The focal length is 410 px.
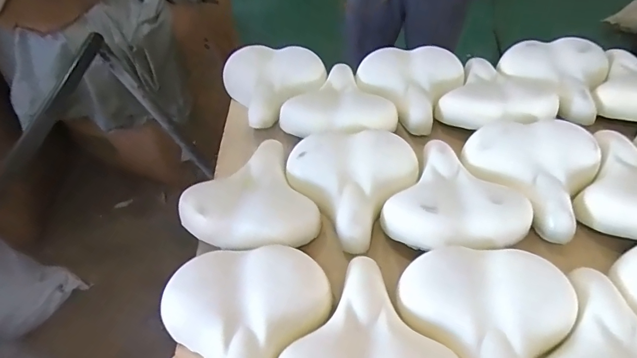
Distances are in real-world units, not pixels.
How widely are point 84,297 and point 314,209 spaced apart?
3.653 ft

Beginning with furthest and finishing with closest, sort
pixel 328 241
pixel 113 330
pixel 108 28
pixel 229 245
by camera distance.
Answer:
pixel 113 330, pixel 108 28, pixel 328 241, pixel 229 245

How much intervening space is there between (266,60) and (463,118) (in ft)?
1.538

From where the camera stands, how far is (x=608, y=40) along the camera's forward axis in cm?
221.2

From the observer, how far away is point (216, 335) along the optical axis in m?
0.575

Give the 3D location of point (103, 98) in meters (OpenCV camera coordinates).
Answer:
(-0.710, -0.266, 1.363)

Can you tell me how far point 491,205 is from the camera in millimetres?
657

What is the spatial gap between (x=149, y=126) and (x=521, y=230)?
1309 mm

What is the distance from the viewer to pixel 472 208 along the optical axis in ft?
2.145

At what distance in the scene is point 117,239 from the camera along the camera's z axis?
168.6 cm

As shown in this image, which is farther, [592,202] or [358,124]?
[358,124]

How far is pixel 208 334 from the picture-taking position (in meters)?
0.579

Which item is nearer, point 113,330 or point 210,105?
point 113,330

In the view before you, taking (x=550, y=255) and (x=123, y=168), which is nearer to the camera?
(x=550, y=255)

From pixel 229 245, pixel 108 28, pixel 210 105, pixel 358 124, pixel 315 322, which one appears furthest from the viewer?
pixel 210 105

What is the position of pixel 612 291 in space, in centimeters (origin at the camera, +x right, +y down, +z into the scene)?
(42.0, 16.1, 59.0)

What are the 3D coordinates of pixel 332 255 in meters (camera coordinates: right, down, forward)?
(0.024, 0.136, 0.730)

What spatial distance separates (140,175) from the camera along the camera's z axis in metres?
1.703

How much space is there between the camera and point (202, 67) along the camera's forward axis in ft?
5.295

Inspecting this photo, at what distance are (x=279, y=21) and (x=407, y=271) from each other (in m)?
1.627

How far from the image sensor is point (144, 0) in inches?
49.67

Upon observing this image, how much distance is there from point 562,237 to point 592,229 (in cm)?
6.7

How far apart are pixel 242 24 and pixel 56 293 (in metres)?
1.379
